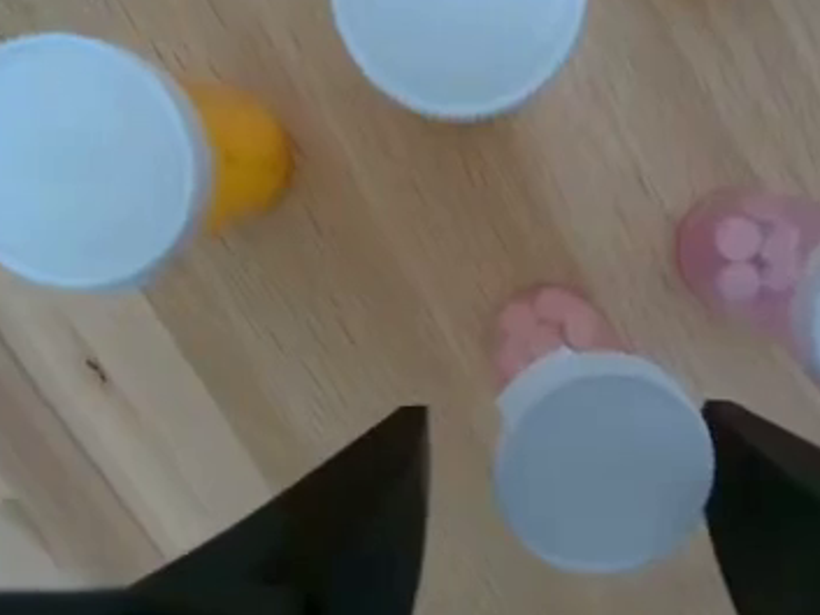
Along the viewing direction, how far away is the pink bottle? No need to be exact. Say it as you would aloud.
Answer: Three inches.
